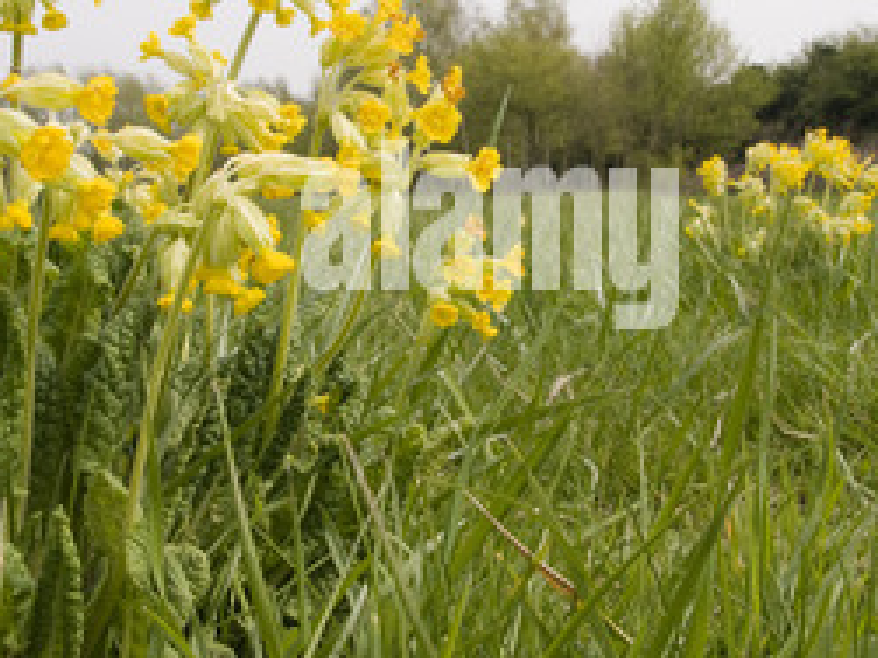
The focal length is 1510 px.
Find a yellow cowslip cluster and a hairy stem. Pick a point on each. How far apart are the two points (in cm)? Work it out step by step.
Yellow cowslip cluster: pixel (264, 124), depth ~ 44.0 cm
Hairy stem: pixel (29, 365), depth ~ 41.0 cm
Difference across the image ~ 9.1 cm
Depth difference = 44.0 - 41.0 = 3.0 cm
Distance = sqrt(difference across the image**2 + depth difference**2) = sqrt(9.1**2 + 3.0**2) = 9.6 cm
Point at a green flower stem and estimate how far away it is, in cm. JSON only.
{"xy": [180, 299], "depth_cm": 39.9}
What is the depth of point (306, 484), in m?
0.480
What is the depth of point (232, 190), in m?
0.405
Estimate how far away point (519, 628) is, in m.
0.418
